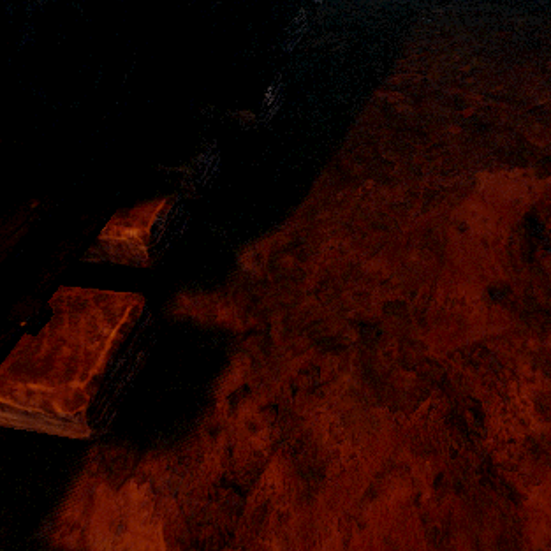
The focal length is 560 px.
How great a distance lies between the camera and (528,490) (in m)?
0.89

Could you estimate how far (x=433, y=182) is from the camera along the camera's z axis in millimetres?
1345

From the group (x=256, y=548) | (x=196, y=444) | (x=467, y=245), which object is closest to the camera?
(x=256, y=548)

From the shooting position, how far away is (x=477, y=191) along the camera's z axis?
4.17 feet

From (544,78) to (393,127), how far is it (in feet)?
1.55

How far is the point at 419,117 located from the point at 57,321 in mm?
1075

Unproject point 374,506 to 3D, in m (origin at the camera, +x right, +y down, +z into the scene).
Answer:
(0.17, 0.36, 0.98)

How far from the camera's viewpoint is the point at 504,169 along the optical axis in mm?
1279

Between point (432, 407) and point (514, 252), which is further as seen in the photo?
point (514, 252)

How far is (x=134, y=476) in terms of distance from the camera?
1088mm

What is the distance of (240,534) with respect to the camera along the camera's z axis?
103cm

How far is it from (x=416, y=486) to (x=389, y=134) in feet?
3.04

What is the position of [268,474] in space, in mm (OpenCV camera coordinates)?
(-1, 338, 1092)

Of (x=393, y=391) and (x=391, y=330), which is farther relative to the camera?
(x=391, y=330)

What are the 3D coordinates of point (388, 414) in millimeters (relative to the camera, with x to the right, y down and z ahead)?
(213, 245, 1072)

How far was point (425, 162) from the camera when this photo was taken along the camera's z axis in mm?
1414

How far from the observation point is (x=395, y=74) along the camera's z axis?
68.5 inches

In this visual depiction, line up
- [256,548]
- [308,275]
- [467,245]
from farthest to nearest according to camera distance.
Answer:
1. [308,275]
2. [467,245]
3. [256,548]

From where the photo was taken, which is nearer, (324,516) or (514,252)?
(324,516)

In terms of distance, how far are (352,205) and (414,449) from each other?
62 cm

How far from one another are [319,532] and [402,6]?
210 centimetres

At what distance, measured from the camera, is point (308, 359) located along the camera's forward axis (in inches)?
47.0

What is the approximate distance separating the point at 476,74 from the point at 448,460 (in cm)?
118
